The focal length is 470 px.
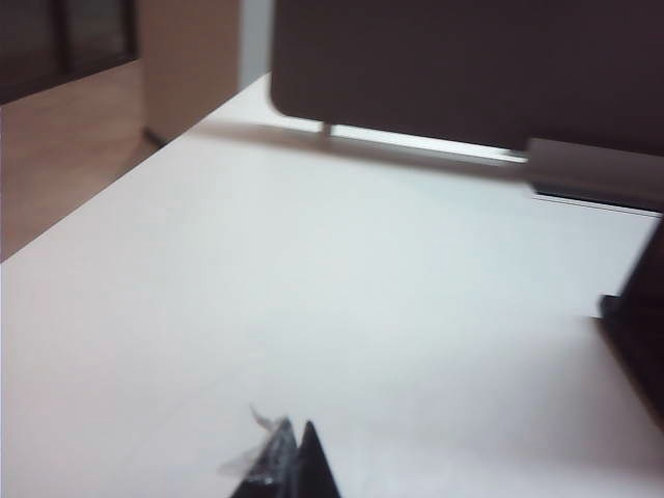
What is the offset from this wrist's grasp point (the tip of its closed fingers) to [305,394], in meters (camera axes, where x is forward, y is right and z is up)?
(0.208, -0.013, -0.055)

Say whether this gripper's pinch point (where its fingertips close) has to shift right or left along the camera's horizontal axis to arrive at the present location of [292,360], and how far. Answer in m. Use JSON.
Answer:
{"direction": "left", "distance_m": 0.025}

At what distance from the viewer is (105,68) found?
4.107 m

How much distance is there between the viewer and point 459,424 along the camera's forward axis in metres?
0.296

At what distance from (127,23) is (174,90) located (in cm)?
241.2

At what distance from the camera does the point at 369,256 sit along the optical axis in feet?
1.515

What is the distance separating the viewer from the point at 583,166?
2.372ft

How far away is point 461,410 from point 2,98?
12.514 ft

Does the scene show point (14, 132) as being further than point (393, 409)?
Yes

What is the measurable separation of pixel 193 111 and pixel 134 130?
0.773 meters

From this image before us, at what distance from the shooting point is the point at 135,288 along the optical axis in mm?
378

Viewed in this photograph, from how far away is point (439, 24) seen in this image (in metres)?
0.661

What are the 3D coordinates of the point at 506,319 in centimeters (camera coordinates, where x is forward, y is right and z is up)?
(39.9, 14.0, -5.8)

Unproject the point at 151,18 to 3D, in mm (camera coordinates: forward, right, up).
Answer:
(2307, -920, 1132)

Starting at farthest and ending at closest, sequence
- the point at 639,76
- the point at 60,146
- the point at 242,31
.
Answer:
the point at 60,146 → the point at 242,31 → the point at 639,76

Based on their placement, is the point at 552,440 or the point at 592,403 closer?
the point at 552,440

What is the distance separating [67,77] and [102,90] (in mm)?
337

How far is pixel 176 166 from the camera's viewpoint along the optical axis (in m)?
0.601

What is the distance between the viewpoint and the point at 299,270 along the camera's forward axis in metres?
0.427

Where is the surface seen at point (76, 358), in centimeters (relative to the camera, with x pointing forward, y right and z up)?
(30.8, -17.2, -7.0)

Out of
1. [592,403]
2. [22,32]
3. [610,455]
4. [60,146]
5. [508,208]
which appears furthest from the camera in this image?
[22,32]

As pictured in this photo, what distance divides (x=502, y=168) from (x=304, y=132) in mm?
327

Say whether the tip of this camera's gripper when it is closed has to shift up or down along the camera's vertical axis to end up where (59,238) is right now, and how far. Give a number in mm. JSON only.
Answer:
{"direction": "up", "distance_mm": 49}

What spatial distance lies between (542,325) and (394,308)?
125 mm

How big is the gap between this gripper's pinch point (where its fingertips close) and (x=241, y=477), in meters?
0.181

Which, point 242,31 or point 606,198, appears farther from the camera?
point 242,31

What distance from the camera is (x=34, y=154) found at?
2482 millimetres
